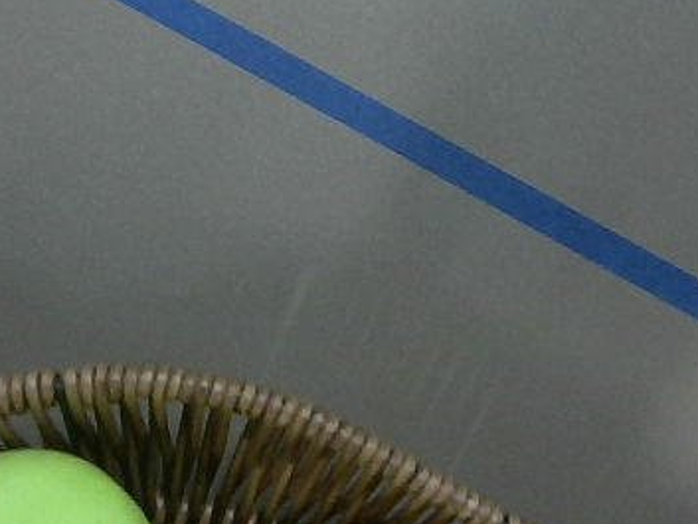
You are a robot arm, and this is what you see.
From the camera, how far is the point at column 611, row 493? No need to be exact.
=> Approx. 0.26 m.
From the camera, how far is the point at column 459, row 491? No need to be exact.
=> Approx. 0.21 m.
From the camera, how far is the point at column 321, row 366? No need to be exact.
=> Approx. 0.25 m.
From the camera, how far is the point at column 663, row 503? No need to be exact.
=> Approx. 0.26 m.
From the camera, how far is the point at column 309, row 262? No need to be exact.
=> Approx. 0.25 m.
